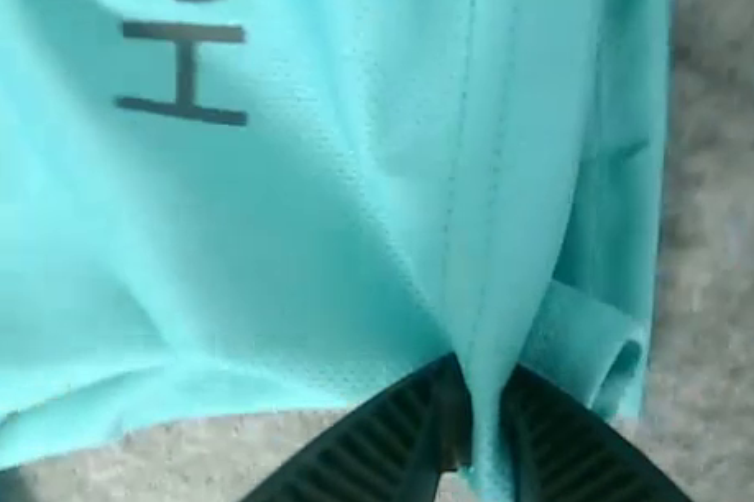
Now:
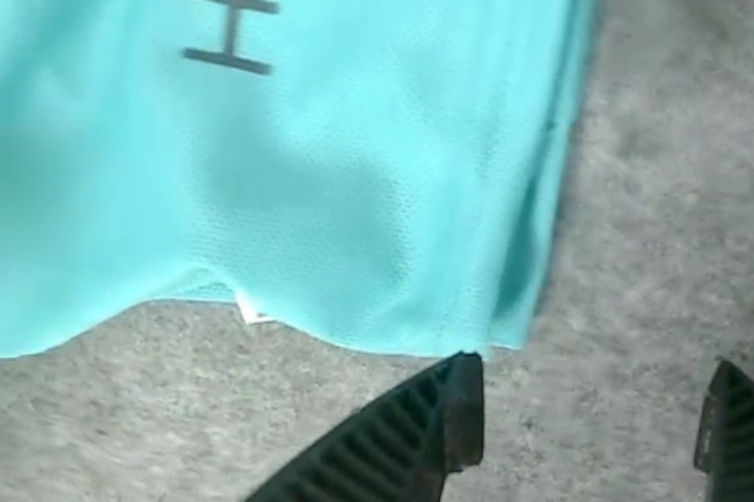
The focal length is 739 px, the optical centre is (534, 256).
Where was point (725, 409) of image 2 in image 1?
on the gripper
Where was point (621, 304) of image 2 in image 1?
[679, 399]
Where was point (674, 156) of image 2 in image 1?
[715, 243]
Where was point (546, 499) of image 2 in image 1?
out of view
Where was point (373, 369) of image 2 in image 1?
hidden
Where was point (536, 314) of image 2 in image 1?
hidden
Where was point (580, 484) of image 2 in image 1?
out of view
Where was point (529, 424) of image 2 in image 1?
out of view
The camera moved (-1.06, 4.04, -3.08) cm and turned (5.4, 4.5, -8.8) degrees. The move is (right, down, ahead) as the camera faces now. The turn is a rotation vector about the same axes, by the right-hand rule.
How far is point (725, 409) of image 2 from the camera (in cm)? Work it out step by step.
Match in image 1: it moves with the camera, so can't triangulate
Depth: about 11.5 cm
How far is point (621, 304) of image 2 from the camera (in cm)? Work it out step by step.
Match in image 1: (679, 399)
Lens distortion: small
With the camera's turn undone = (679, 399) rotated by (-5.4, -4.5, 8.8) degrees = (593, 487)
Disparity in y = 487 - 304 = 183 px
Pixels from centre = 487 - 256 = 231 px
Depth = (focal length * move down - pixels from centre * move ahead) / disparity = (739 * 4.04 - 231 * (-3.08)) / 183 = (2985.56 - (-711.48)) / 183 = 3697.04 / 183 = 20.2 cm
